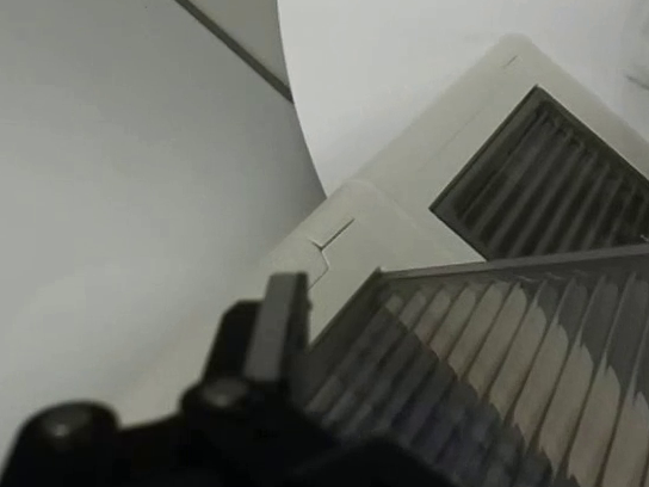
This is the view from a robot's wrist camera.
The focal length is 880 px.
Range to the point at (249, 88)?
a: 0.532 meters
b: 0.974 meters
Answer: b
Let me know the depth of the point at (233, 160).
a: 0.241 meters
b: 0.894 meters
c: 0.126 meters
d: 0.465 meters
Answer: b
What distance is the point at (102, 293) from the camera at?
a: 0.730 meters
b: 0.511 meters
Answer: a
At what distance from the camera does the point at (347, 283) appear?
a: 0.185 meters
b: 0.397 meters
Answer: b
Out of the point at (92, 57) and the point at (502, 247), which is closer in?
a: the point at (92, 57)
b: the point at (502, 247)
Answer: b
